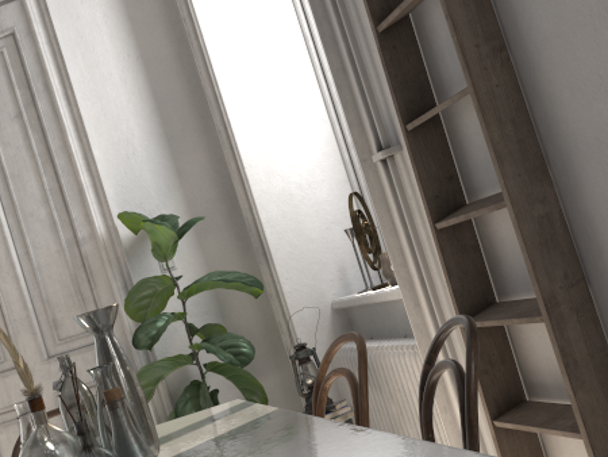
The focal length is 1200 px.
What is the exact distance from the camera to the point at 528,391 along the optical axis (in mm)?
3075

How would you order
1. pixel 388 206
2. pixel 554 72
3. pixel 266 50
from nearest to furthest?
pixel 554 72 < pixel 388 206 < pixel 266 50

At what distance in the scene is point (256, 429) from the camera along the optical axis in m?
2.82

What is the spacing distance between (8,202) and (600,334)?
3.89 meters

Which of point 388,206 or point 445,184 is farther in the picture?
point 388,206

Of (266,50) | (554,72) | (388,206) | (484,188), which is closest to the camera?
(554,72)

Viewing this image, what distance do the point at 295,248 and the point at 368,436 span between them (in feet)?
11.1

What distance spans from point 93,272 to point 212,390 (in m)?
0.83

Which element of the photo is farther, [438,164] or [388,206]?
[388,206]

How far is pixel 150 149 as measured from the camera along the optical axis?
19.2 ft

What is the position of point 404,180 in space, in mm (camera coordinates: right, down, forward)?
(285, -136, 3502)

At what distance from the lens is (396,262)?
3.69 metres

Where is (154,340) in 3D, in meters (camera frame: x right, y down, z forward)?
(-0.65, 0.49, 5.17)

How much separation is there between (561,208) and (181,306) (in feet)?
11.2

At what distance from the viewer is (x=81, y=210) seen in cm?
576

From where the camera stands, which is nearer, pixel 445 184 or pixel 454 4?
pixel 454 4

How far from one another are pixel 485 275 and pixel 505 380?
0.27 meters

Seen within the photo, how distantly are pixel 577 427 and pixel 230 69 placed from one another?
3326 millimetres

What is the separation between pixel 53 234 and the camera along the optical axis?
581cm

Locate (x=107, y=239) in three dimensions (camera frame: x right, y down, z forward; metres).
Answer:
(-0.95, 0.05, 5.75)

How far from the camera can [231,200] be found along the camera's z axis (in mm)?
5902

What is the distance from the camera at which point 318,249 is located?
5.59 meters

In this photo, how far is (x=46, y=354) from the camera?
19.1ft
